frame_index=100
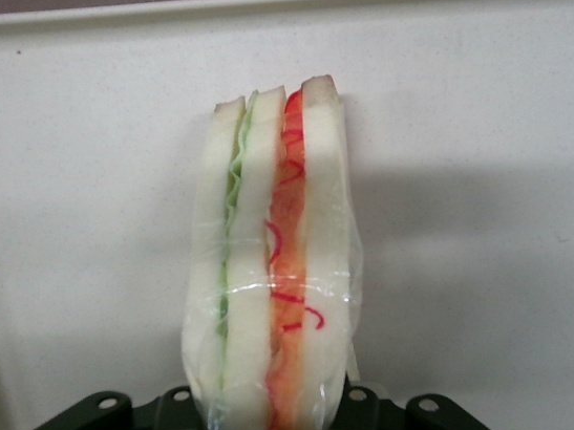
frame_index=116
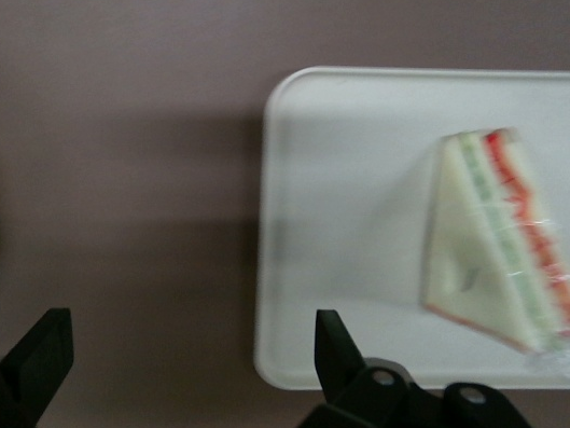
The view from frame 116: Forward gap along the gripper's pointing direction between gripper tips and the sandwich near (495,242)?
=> Approximately 9.9 centimeters.
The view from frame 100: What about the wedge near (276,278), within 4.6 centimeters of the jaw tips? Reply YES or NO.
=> NO.
